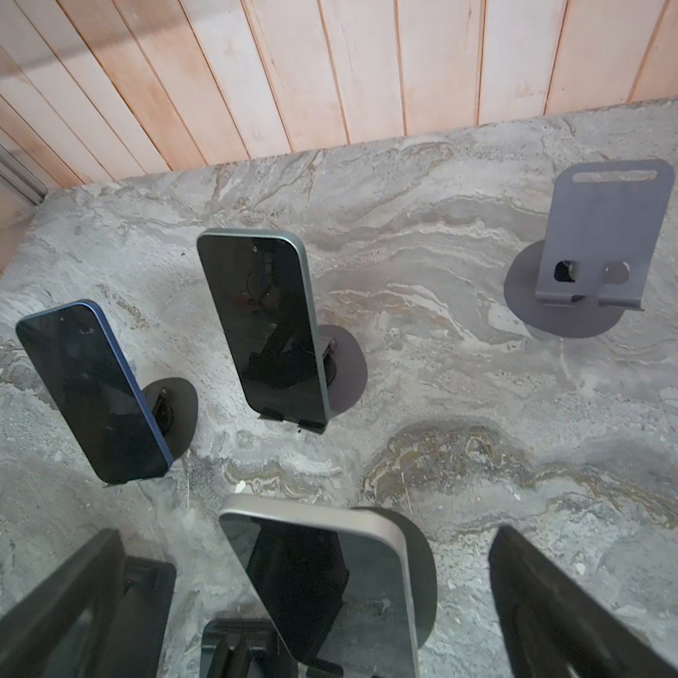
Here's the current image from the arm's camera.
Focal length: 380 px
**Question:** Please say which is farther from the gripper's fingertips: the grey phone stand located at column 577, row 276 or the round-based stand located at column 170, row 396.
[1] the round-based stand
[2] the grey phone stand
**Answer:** 1

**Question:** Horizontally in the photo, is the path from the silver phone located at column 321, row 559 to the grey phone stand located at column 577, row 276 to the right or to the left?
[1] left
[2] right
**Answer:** 2

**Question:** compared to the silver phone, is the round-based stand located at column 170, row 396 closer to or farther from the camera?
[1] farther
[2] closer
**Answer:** 1

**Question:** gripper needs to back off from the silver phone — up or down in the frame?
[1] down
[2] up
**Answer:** 2

